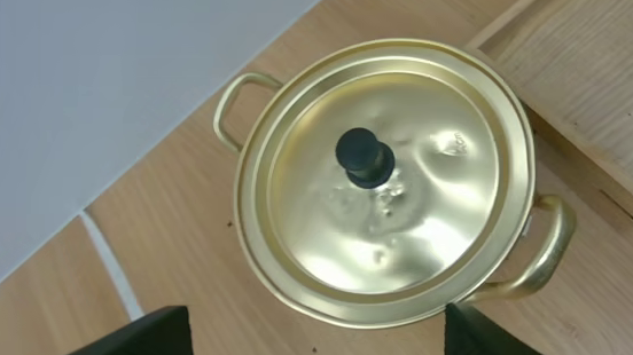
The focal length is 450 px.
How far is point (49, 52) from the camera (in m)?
0.291
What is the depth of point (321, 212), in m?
0.248
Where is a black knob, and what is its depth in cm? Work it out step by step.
Location: (365, 156)
Opposite edges: (342, 135), (387, 181)
Size in pixels = √((387 − 342)² + (181 − 135)²) = 64 px
True size ≈ 3.4 cm
Distance from the camera = focal length × true size / size in pixels = 450 × 3.4 / 64 = 23.9 cm
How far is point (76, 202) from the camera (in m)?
0.390
